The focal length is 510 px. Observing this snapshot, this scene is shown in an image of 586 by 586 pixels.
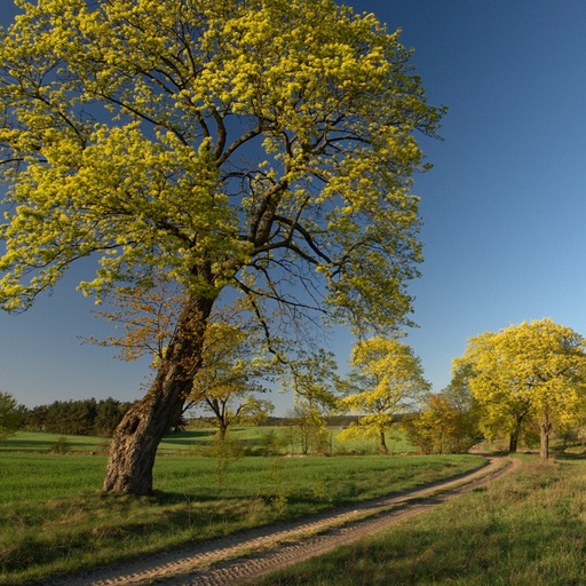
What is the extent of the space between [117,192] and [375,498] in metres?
16.7

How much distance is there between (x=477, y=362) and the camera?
171 feet

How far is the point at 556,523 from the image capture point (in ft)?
41.0

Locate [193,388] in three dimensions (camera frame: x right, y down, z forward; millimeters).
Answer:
(-3423, 3263, 18582)

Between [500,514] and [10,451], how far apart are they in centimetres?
5135

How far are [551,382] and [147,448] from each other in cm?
3850

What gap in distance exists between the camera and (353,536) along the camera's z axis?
1392cm

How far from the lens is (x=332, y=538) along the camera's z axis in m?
13.8

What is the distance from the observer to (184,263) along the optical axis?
1237 centimetres

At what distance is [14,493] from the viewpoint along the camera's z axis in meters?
20.8

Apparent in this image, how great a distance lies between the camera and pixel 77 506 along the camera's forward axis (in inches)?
588

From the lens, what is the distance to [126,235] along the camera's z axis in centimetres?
1258

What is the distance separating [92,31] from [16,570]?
1315 centimetres

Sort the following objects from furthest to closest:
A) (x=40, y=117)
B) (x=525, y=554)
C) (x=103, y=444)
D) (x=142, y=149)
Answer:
(x=103, y=444)
(x=40, y=117)
(x=142, y=149)
(x=525, y=554)

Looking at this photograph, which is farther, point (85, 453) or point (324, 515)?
point (85, 453)

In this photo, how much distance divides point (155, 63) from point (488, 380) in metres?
44.6

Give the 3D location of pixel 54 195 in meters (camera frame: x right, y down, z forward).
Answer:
(-5.19, -2.19, 11.30)

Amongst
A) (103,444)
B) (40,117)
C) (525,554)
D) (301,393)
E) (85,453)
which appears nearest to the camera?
(525,554)

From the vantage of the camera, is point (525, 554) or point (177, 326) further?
point (177, 326)

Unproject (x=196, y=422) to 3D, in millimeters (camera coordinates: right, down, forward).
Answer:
(-4747, 6350, 26613)

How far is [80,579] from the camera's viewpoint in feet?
34.7

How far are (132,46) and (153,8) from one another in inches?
52.2

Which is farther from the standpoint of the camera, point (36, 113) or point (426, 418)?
point (426, 418)
